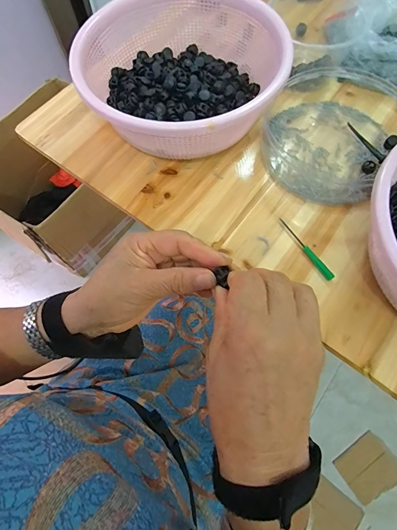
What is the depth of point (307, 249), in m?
0.390
